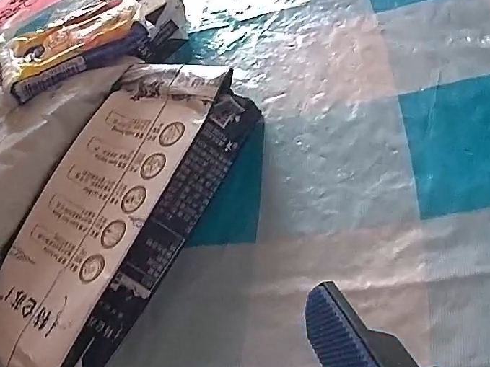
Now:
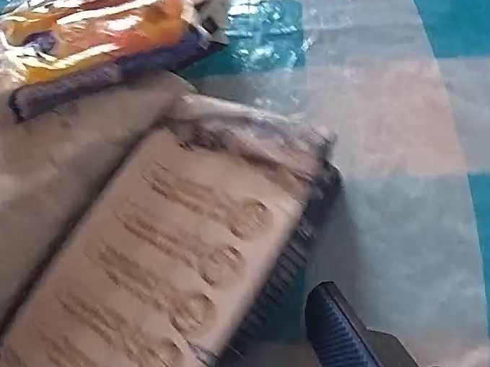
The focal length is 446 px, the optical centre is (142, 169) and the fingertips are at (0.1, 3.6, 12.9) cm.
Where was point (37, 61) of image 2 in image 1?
[29, 63]
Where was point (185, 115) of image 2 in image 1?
[132, 78]
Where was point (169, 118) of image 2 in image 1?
[123, 82]
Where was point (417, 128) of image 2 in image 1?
[356, 69]
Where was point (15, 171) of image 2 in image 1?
[20, 129]
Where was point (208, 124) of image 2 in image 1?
[147, 80]
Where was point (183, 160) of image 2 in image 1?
[132, 107]
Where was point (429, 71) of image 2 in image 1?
[368, 23]
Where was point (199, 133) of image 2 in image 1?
[143, 87]
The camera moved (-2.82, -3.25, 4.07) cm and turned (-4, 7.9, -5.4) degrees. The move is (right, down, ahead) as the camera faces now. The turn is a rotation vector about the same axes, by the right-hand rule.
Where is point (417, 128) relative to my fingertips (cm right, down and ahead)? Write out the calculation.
Same point in image 1: (356, 69)
Lens distortion: too large to triangulate
Depth by eye: about 13.7 cm
Right of the camera: about 9.8 cm
Down from the camera: about -1.5 cm
From the fingertips = (right, down, depth) - fingertips = (9.8, -1.5, 13.7) - (0.1, 3.6, 12.9) = (9.7, -5.1, 0.8) cm
Between the fingers? no
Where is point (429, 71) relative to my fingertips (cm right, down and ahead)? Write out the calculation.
Same point in image 1: (368, 23)
Lens distortion: too large to triangulate
Depth by eye: about 14.7 cm
Right of the camera: about 11.4 cm
Down from the camera: about -3.9 cm
From the fingertips = (right, down, depth) - fingertips = (11.4, -3.9, 14.7) - (0.1, 3.6, 12.9) = (11.3, -7.5, 1.8) cm
Between the fingers? no
